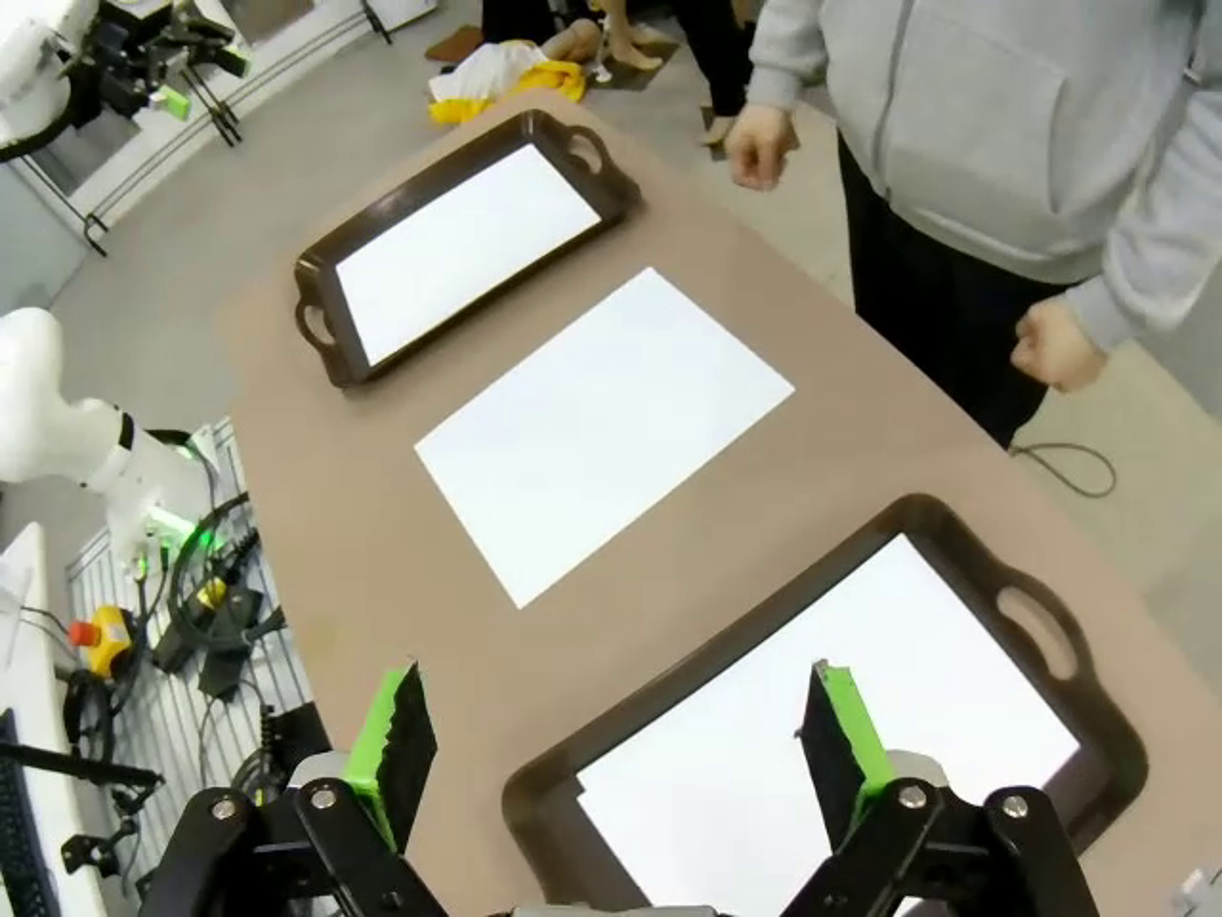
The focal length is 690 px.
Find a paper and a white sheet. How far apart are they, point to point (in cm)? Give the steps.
Paper: pixel (562, 453), depth ≈ 60.1 cm
White sheet: pixel (701, 803), depth ≈ 43.9 cm
Offset in the image plane ≈ 26.9 cm
Depth offset = 60.1 − 43.9 = 16.2 cm
Straight-line distance = √(offset in the image plane² + depth offset²) = √(26.9² + 16.2²) = 31.4 cm
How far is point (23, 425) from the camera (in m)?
0.569
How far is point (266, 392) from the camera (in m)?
0.751
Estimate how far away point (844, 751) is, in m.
0.107
